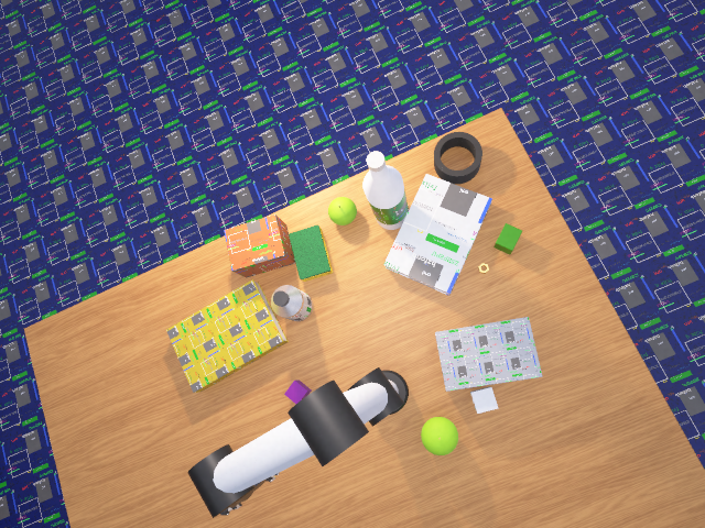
Operator: What's the camera's distance to the spot at (52,96)?
Options: 2.21 m | 3.76 m
Robot: 2.21 m
Operator: What's the camera's distance to the bottle seen at (384,193)?
Options: 7.09 m | 1.82 m | 3.59 m | 0.92 m
Robot: 0.92 m
Operator: What's the camera's distance to the spot at (543,410)?
Options: 0.51 m | 1.00 m | 1.96 m
Robot: 1.00 m
Operator: What's the camera's distance to the spot at (214,90)?
Options: 3.10 m | 2.07 m | 1.39 m | 0.93 m
Robot: 2.07 m
Operator: What's the camera's distance to the book seen at (437,233)?
Options: 1.07 m | 1.65 m
Robot: 1.07 m
Operator: What's the camera's distance to the spot at (528,363)?
Options: 0.96 m | 0.51 m | 0.27 m
Robot: 0.96 m
Operator: Taking depth into account, what's the distance between the bottle seen at (384,193) and the book seen at (437,233)?
Options: 0.09 m | 0.94 m | 0.44 m | 0.20 m
Robot: 0.20 m
Operator: Which one is farther, camera-wise: the spot at (90,263) or the spot at (691,298)?
Options: the spot at (90,263) | the spot at (691,298)
Robot: the spot at (90,263)
